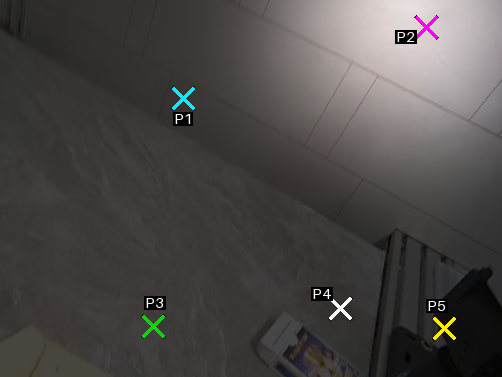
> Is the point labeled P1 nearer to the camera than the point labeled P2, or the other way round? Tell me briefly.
The point labeled P2 is nearer.
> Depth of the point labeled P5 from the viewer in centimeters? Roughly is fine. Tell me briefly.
Maybe 43 cm.
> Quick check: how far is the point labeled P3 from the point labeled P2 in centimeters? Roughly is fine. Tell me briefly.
Straight line: 49 cm.
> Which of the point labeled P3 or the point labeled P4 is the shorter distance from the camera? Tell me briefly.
It's the point labeled P3.
